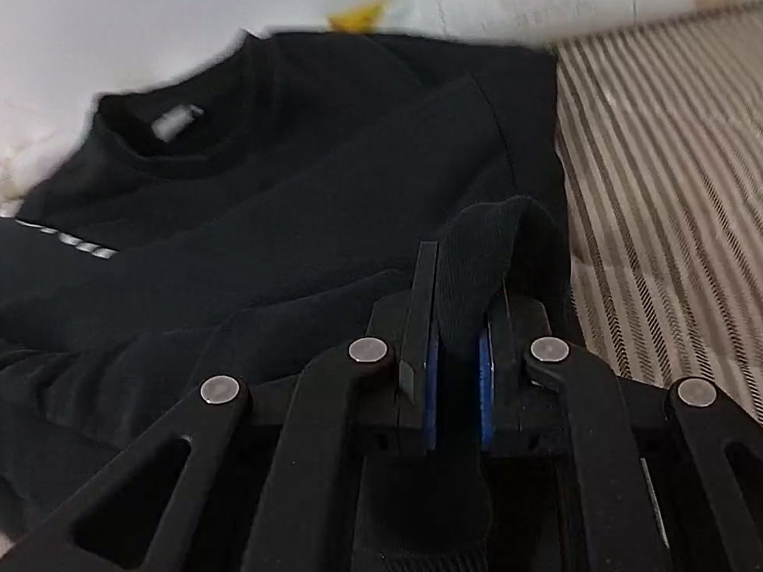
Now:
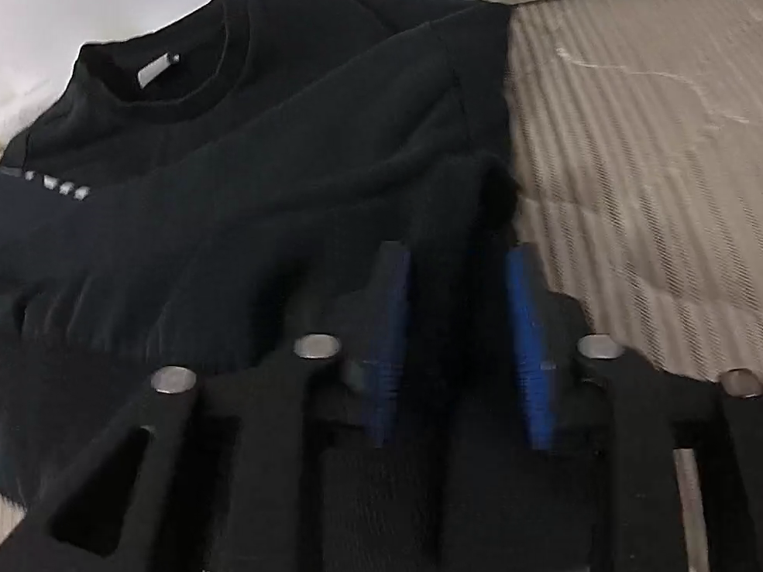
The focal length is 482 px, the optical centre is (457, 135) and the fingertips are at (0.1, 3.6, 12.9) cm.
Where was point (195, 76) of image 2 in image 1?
[217, 128]
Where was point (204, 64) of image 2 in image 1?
[226, 116]
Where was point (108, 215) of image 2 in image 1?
[133, 276]
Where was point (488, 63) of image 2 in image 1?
[538, 120]
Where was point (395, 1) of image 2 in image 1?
[431, 51]
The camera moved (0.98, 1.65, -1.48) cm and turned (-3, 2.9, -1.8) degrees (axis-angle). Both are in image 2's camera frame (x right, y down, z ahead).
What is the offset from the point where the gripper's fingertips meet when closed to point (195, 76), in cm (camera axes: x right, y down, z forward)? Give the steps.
Same point in image 1: (217, 128)
Lens distortion: too large to triangulate
Depth ≈ 30.1 cm
Right of the camera ≈ -18.4 cm
Down from the camera ≈ -4.2 cm
Offset = (right, down, depth) - fingertips = (-18.4, -4.2, 30.1) - (0.1, 3.6, 12.9) = (-18.5, -7.8, 17.2) cm
Between the fingers? no
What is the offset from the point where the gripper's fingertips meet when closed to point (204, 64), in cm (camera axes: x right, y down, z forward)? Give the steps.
Same point in image 1: (226, 116)
Lens distortion: too large to triangulate
Depth ≈ 30.4 cm
Right of the camera ≈ -17.9 cm
Down from the camera ≈ -5.0 cm
Offset = (right, down, depth) - fingertips = (-17.9, -5.0, 30.4) - (0.1, 3.6, 12.9) = (-18.0, -8.6, 17.5) cm
Between the fingers? no
